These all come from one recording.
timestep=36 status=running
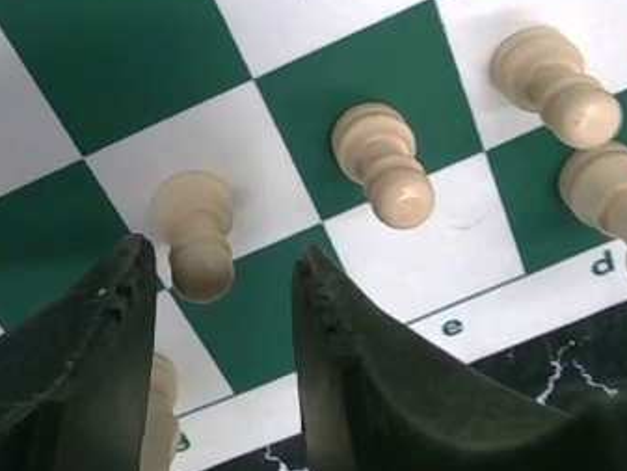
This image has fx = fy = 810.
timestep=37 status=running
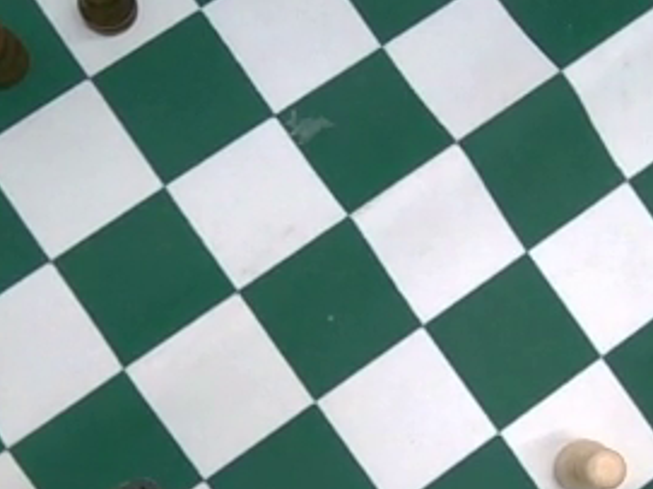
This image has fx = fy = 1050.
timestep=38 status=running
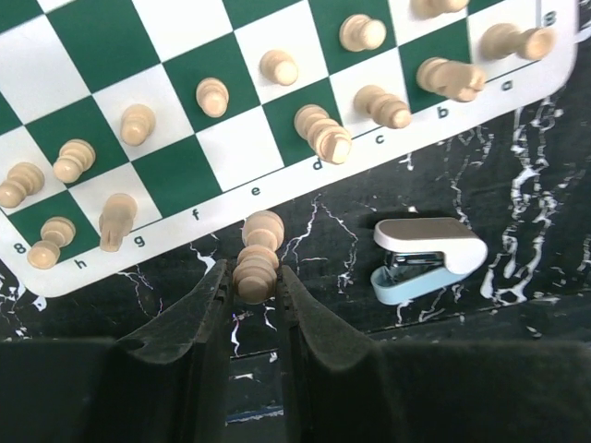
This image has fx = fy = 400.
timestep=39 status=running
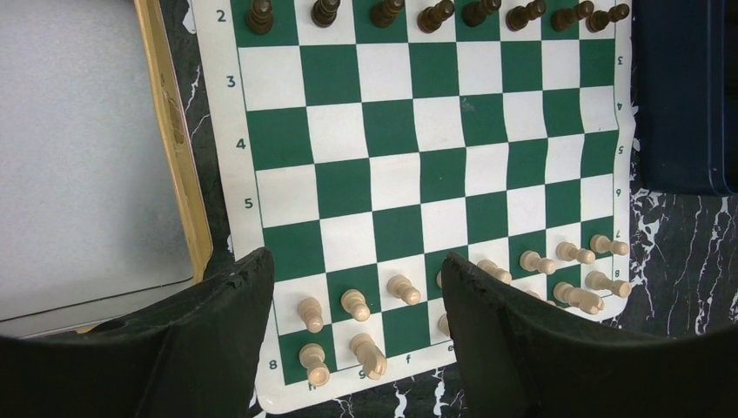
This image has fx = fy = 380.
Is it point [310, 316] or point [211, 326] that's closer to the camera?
Point [211, 326]

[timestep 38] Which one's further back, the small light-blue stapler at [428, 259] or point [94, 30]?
The small light-blue stapler at [428, 259]

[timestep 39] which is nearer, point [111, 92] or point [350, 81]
Point [111, 92]

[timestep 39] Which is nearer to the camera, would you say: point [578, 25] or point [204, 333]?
Point [204, 333]

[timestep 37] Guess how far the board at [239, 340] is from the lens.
About 29.1 centimeters

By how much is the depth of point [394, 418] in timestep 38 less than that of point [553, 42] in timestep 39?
25.6 centimeters

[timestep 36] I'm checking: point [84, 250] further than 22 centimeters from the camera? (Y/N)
N

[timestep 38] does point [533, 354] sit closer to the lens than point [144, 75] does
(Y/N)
Y

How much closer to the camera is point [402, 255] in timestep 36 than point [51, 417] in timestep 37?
10.4 centimeters

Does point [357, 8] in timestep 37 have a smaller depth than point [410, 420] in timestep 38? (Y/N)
N

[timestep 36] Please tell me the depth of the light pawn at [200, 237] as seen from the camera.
About 15.4 centimeters

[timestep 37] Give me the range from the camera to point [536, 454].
About 28.6 centimeters

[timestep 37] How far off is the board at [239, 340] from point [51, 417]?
About 5.4 centimeters

